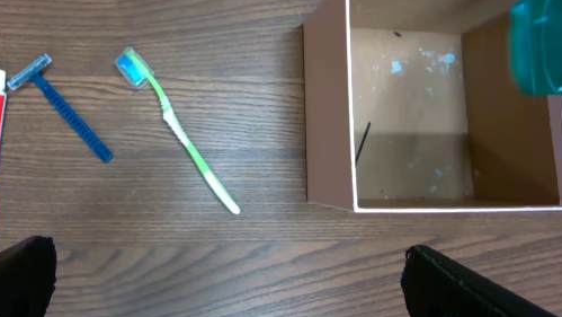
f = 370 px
Does the blue razor at (29,75) appear on the left or right relative to the tool tip? Answer: left
Is the gripper to the left of the toothbrush at (132,65) in the image? Answer: nope
How deep is the toothbrush at (132,65) relative to the fingertips, in the gripper's pointing direction? Answer: 26.5 centimetres
Estimate how much forward motion is left before the fingertips come level with the blue razor at (29,75). Answer: 24.6 centimetres
